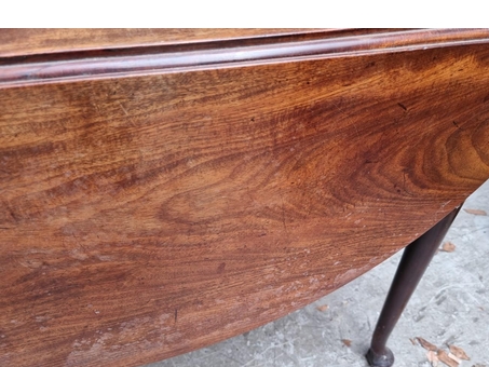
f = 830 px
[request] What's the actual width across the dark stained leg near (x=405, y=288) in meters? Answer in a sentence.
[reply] That'd be about 0.05 m.
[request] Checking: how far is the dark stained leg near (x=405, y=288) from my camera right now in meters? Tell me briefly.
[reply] Roughly 1.66 m from the viewpoint.
